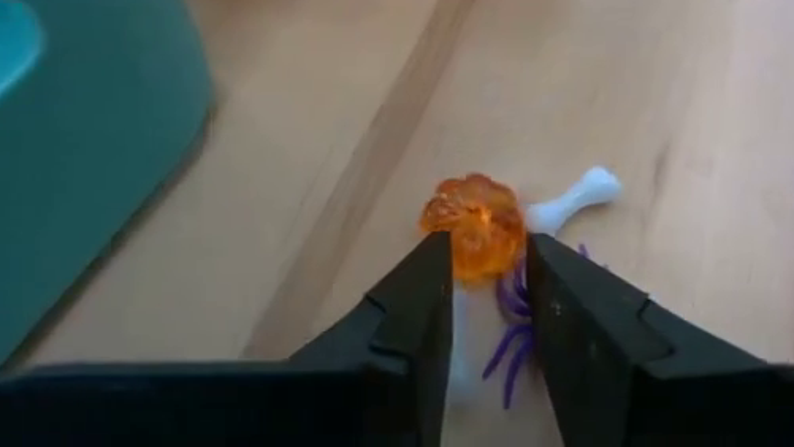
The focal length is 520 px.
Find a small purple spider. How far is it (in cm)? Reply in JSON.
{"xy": [512, 297], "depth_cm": 11.3}
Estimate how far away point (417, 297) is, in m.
0.07
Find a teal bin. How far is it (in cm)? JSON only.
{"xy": [72, 89], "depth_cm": 9.4}
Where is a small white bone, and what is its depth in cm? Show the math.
Pixel: (596, 187)
Opposite edges: (527, 228), (615, 176)
Apparent span = sqrt((615 - 527)^2 + (228 - 176)^2) = 102 px
True span: about 2.5 cm
Depth = focal length * true span / apparent span = 520 * 2.5 / 102 = 12.7 cm
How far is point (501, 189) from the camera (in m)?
0.12
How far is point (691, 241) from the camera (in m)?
0.12
